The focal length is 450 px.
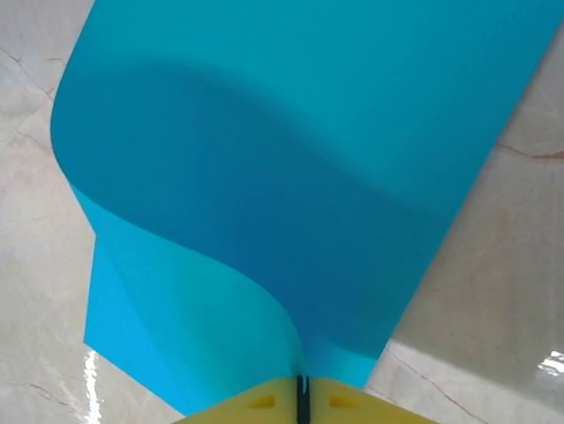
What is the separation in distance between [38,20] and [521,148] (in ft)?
0.432

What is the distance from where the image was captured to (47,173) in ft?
0.489

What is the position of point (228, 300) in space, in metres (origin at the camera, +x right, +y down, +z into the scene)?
(-0.015, 0.025, 0.125)

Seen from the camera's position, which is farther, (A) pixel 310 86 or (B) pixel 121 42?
(B) pixel 121 42

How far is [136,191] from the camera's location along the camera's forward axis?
13.1 cm

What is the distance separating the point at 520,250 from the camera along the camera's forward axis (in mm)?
87

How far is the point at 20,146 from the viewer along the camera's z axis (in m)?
0.152

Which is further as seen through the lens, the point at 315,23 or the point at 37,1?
the point at 37,1

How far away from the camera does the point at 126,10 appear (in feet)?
0.381

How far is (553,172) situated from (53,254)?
0.153 m

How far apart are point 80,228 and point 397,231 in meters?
0.104

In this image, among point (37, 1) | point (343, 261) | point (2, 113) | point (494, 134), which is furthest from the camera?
point (2, 113)

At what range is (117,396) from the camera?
0.165 metres

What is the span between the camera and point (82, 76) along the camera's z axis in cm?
13.0

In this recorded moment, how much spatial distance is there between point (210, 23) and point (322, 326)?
2.99 inches

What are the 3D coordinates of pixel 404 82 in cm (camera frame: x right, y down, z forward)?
(2.4, -2.5, 8.9)

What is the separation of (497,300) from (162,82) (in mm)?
94

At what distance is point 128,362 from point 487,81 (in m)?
0.139

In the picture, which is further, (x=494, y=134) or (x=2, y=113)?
(x=2, y=113)

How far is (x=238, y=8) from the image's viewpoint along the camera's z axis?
101 mm

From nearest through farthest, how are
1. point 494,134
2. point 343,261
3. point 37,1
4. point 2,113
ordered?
point 494,134 < point 343,261 < point 37,1 < point 2,113

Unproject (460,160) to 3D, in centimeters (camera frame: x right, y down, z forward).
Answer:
(3.5, -1.0, 8.8)

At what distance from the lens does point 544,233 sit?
0.084 meters
